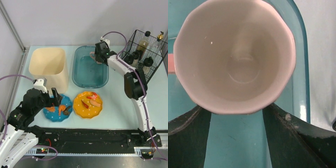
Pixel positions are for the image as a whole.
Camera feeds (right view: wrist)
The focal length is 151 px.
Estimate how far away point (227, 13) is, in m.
0.109
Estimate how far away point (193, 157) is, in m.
0.090
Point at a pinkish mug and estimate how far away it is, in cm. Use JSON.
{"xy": [234, 56], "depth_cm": 15.2}
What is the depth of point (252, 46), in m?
0.137
